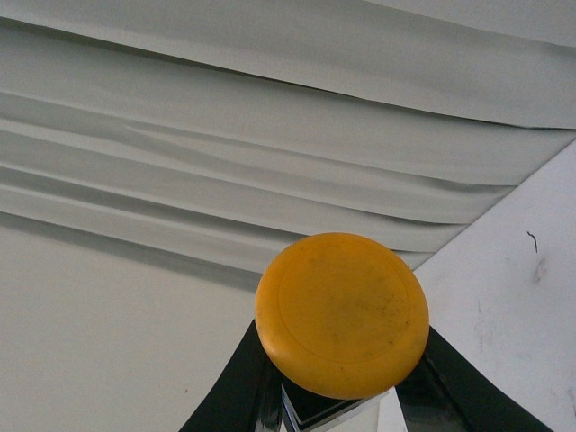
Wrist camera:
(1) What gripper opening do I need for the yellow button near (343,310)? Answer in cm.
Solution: 3.5 cm or so.
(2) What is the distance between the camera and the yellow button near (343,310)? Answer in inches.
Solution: Roughly 2.8 in.
